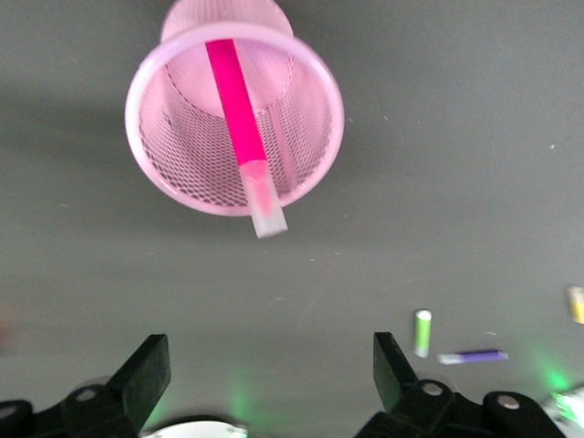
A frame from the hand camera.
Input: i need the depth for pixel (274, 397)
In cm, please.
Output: Close to 61.2 centimeters.
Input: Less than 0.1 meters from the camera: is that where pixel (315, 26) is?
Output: No.
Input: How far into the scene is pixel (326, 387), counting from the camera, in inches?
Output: It's about 24.4 inches away.
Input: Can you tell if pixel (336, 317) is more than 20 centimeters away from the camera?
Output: Yes.
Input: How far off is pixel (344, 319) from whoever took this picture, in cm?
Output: Approximately 46.5 centimeters.
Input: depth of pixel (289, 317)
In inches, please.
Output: It's roughly 17.2 inches from the lens.
